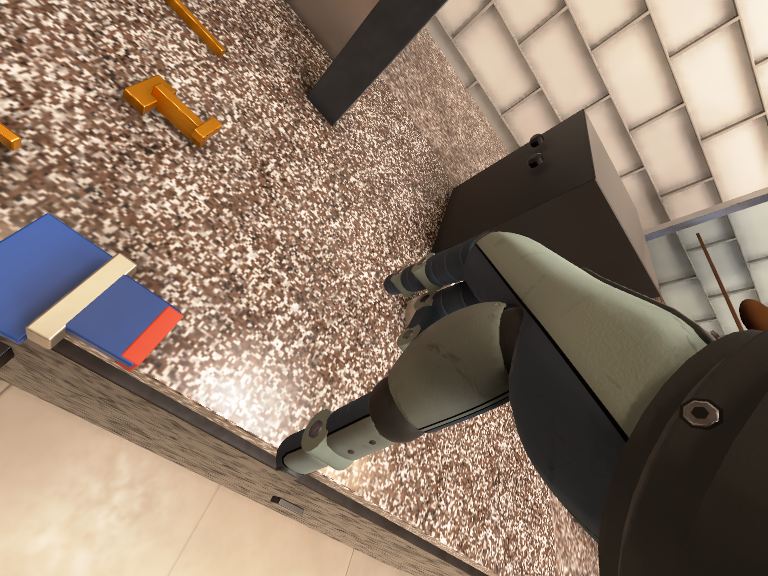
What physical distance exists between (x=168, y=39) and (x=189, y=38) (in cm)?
3.1

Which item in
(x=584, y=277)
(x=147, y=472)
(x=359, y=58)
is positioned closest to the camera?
(x=584, y=277)

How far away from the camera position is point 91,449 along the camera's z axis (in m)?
0.890

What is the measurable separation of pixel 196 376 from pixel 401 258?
0.376 meters

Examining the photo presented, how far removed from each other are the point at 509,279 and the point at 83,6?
538 mm

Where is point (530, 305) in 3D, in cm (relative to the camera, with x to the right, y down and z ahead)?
(3.3, 0.4, 7.6)

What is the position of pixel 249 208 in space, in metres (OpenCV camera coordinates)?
(-0.169, -0.100, 0.424)

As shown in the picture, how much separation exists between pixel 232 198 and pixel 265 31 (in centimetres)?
33.1

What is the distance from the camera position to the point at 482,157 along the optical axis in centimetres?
103.1

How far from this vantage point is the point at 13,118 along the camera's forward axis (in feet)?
0.959

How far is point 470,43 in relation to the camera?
1.116m

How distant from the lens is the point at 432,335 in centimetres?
8.5

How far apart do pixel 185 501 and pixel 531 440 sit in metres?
1.259

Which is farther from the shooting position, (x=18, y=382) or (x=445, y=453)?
(x=18, y=382)

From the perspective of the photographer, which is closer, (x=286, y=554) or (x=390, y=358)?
(x=390, y=358)

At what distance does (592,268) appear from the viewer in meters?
0.565

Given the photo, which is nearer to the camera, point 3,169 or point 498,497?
point 3,169

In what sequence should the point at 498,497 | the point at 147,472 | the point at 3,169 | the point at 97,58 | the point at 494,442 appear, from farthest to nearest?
1. the point at 147,472
2. the point at 494,442
3. the point at 498,497
4. the point at 97,58
5. the point at 3,169

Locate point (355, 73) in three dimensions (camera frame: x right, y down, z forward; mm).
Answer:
(-43, -324, 510)

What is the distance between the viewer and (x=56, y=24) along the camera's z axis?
33.8cm

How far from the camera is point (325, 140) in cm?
56.2

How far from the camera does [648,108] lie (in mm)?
1092

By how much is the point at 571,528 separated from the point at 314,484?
24.17 inches
